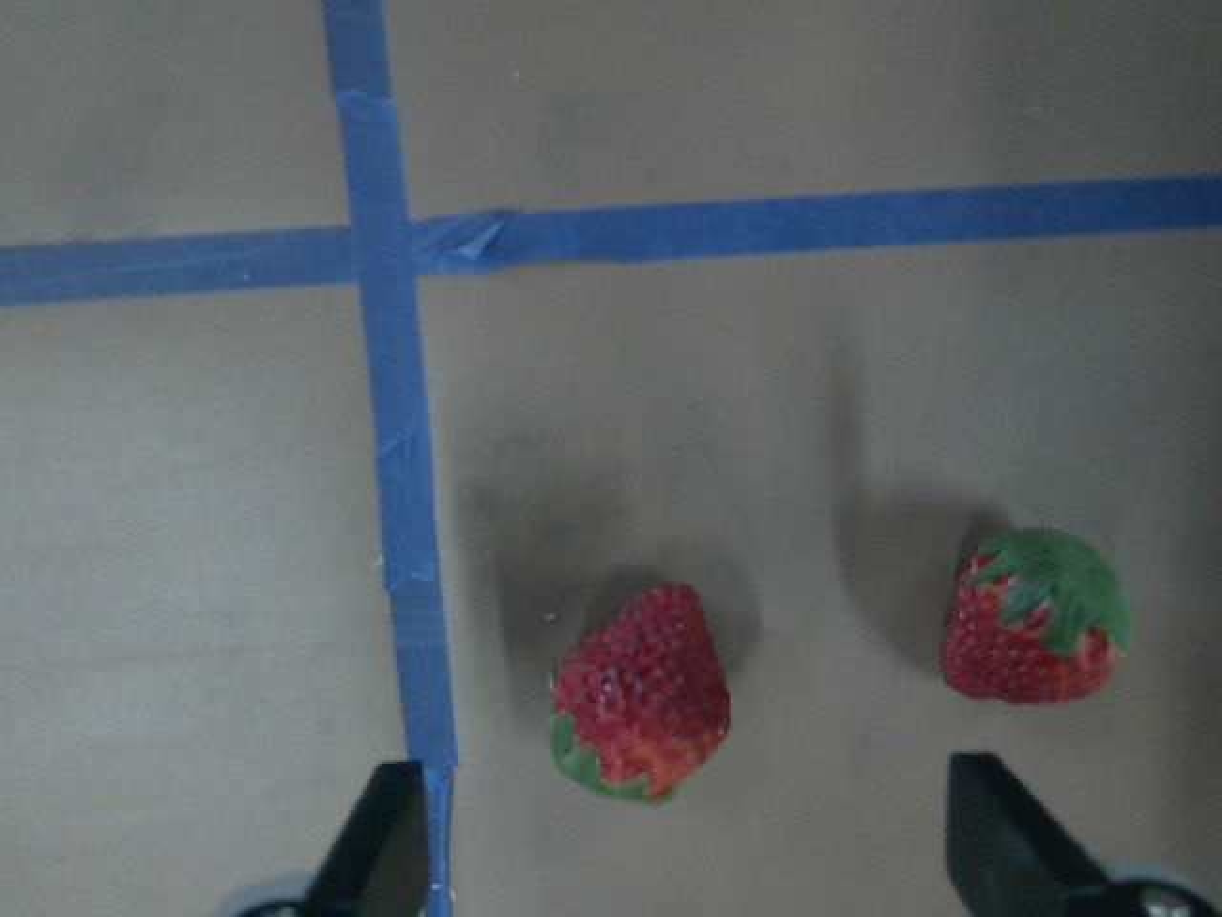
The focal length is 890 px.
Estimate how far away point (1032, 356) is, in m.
0.17
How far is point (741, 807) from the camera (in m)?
0.19
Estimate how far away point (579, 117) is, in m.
0.16
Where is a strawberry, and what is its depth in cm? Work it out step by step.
Location: (638, 696)
Endpoints: (568, 774), (709, 634)
Size in pixels = sqrt((709 - 568)**2 + (774 - 634)**2) = 199 px
Physical size ~ 3.5 cm
Depth = focal length * physical size / size in pixels = 890 * 3.5 / 199 = 15.7 cm
